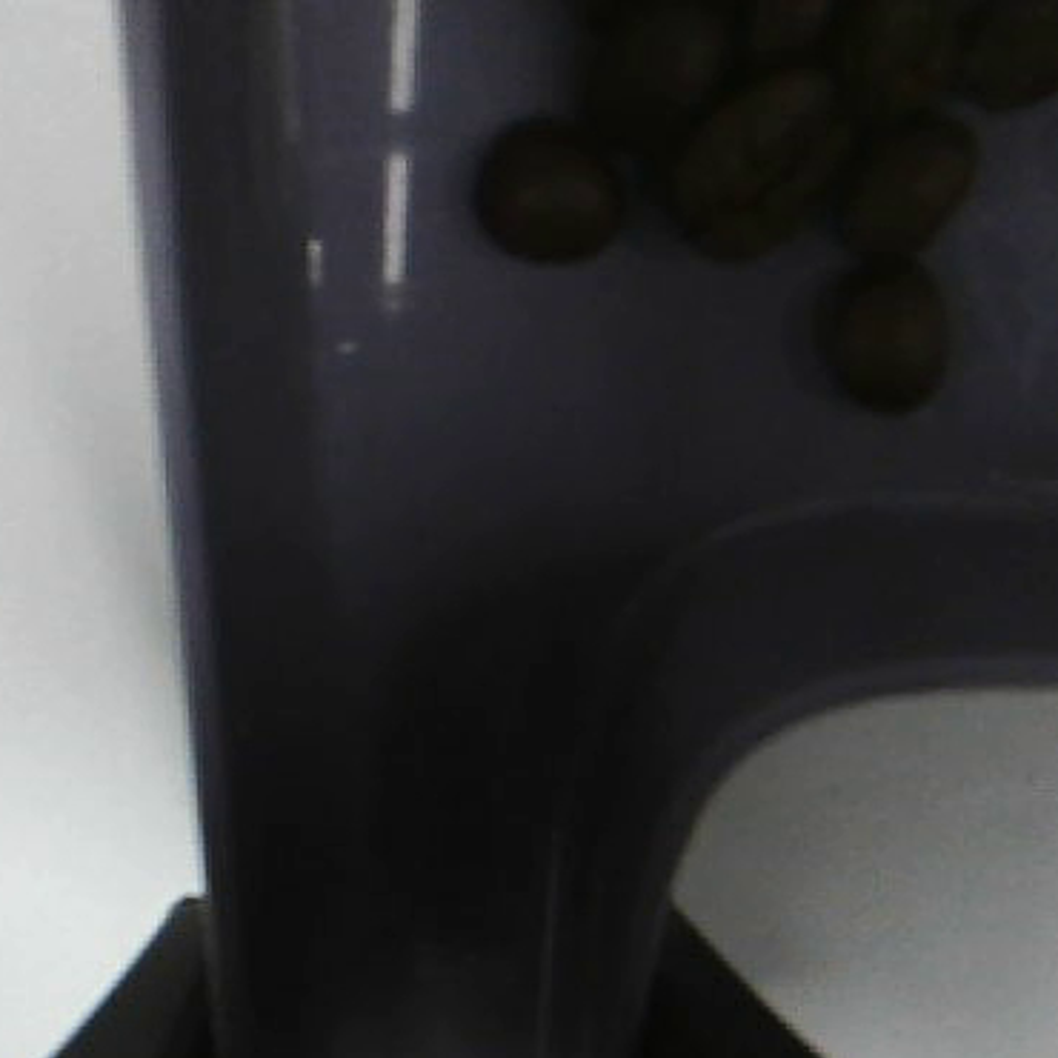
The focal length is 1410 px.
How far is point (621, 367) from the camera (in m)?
0.11
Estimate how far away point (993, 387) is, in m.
0.11
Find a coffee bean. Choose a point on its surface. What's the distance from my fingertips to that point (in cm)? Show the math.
Where the fingertips would meet: pixel (408, 995), depth: about 12.1 cm
Coffee bean: pixel (550, 193), depth: about 10.3 cm
Ahead = object depth - fingertip depth = 10.3 - 12.1 = -1.8 cm
Right of the fingertips: about 1.0 cm
Down from the fingertips: about -6.3 cm
Straight-line distance = sqrt(ahead^2 + right^2 + down^2) = sqrt((-1.8)^2 + 1.0^2 + (-6.3)^2) = 6.6 cm
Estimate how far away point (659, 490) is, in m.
0.11
